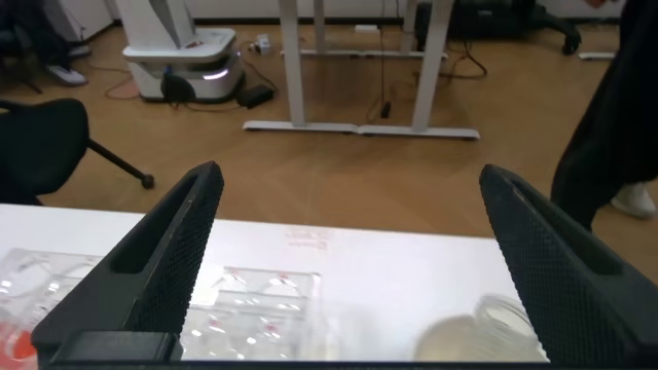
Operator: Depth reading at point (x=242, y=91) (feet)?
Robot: 6.3
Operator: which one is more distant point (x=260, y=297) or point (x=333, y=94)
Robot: point (x=333, y=94)
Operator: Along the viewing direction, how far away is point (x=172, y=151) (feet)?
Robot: 5.3
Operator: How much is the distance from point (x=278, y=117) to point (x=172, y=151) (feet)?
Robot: 1.9
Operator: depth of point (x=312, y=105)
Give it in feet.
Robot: 6.2
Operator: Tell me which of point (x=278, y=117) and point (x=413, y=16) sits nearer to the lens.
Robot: point (x=278, y=117)
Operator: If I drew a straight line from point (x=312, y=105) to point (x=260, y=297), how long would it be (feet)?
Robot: 5.8
